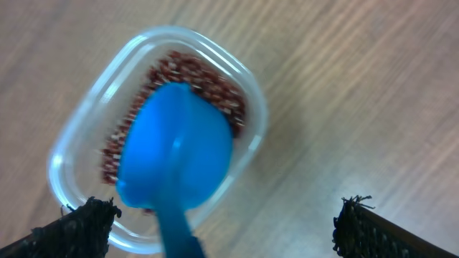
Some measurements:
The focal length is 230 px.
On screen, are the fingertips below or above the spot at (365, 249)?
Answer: above
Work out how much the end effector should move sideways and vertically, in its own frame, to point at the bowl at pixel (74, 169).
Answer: left by 11.6 centimeters, then down by 3.0 centimeters
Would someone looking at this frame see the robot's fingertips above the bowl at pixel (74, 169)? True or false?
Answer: false
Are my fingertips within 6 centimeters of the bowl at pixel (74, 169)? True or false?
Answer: false
